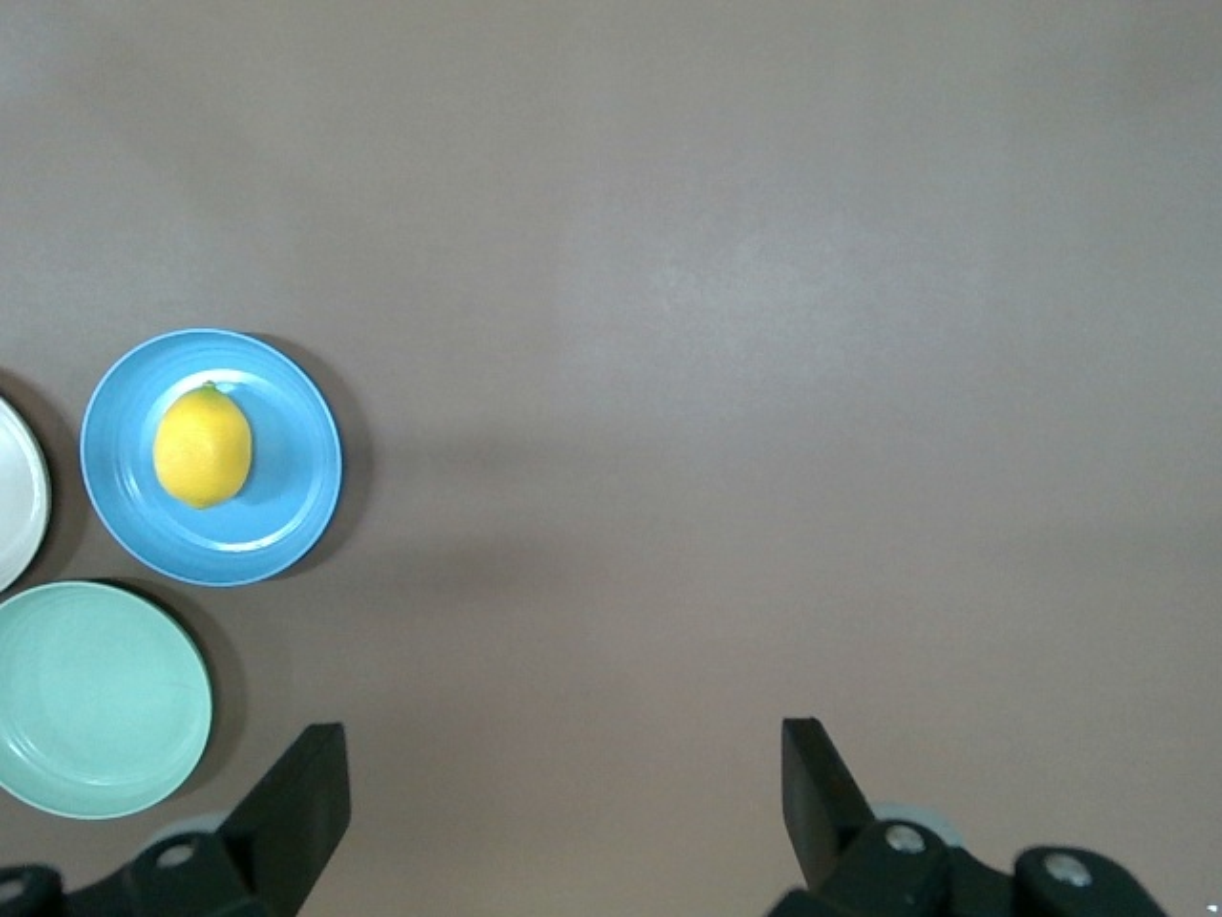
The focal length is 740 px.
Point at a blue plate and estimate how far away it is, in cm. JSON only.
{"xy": [239, 543], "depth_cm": 57.7}
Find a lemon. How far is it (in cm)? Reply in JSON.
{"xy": [201, 447], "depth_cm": 51.3}
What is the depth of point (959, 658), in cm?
60.3
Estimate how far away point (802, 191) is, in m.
0.556
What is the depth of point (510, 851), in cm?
62.3
